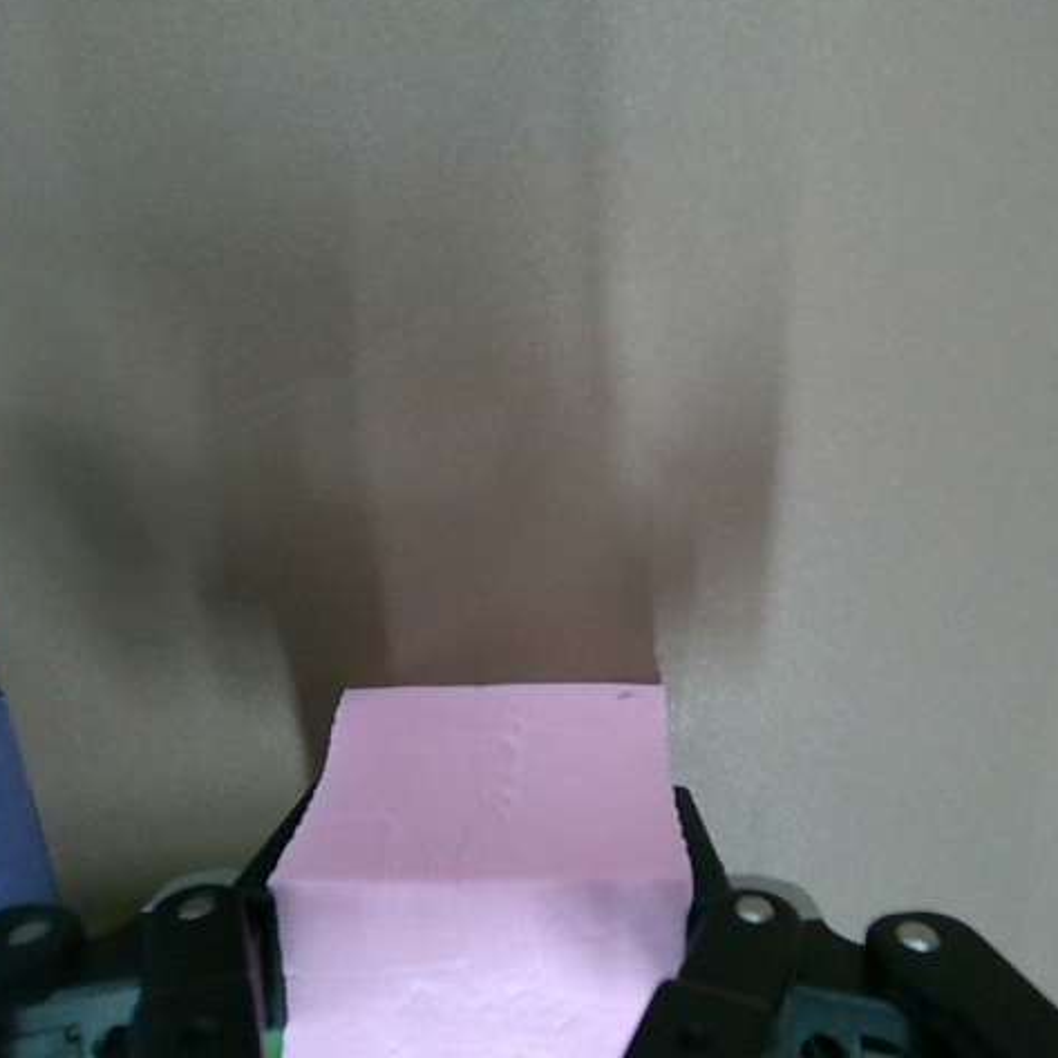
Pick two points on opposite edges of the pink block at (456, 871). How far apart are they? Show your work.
Real size ≈ 5.9 cm
Endpoints: (276, 871), (687, 871)
Size in the image = 687 - 276 = 411 px
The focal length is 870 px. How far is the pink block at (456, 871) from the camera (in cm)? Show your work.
Depth = focal length × real size / size in the image = 870 × 5.9 / 411 = 12.5 cm
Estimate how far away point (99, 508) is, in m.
0.157
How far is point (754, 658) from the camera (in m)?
0.169
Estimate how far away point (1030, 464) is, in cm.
15.9
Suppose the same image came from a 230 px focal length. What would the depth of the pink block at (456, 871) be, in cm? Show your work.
Depth = focal length × real size / size in the image = 230 × 5.9 / 411 = 3.3 cm
